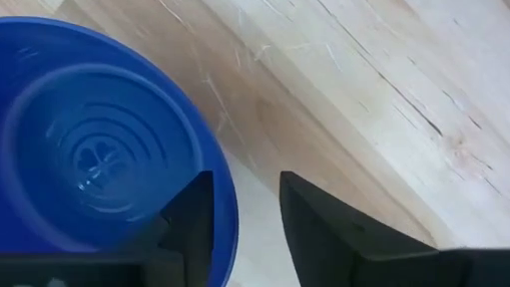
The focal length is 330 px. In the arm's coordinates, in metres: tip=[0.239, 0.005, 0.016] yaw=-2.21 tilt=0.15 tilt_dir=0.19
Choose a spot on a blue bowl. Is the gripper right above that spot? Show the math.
Blue bowl: pixel (55, 139)
Spot straight below the gripper: (248, 153)
Error right in the picture ≈ -0.080 m
Error up in the picture ≈ 0.007 m
Picture right, in the arm's axes = (cos(yaw), sin(yaw)) = (cos(-2.21), sin(-2.21)) = (-0.597, -0.803)
Picture up, in the arm's axes = (-sin(yaw), cos(yaw)) = (0.803, -0.597)
Move = error right × picture right + error up × picture up = -0.080 × (-0.597, -0.803) + 0.007 × (0.803, -0.597) = (0.053, 0.060) m
Goal = tip + move = (0.239, 0.005) + (0.053, 0.060) = (0.292, 0.065) m
Distance to move = √(0.053² + 0.060²) = 0.080 m
Lined up (within 0.02 m)? 0.080 ≥ 0.02, so no
